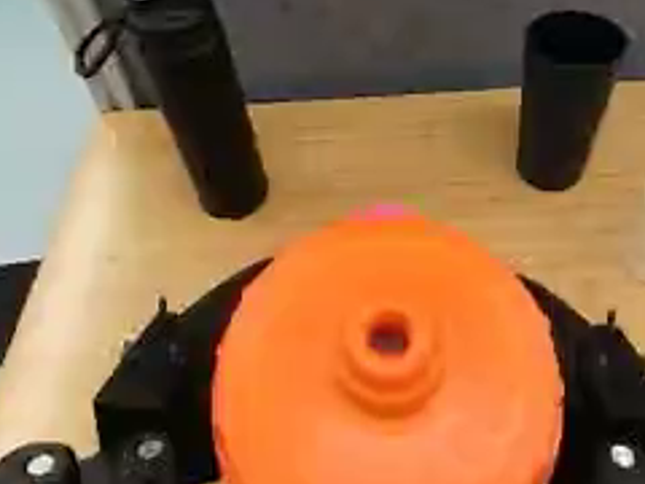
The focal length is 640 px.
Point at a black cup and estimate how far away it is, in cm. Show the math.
Position in the image: (554, 122)
Endpoints: (529, 182), (585, 14)
Size in the image = sqrt((585 - 529)**2 + (182 - 14)**2) = 177 px
Real size ~ 17.5 cm
Distance from the camera = focal length * real size / size in the image = 640 * 17.5 / 177 = 63.3 cm
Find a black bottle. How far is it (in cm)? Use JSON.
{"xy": [173, 28], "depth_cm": 49.2}
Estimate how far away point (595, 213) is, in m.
0.652
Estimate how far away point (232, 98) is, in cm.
57.3
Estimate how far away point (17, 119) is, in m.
1.872
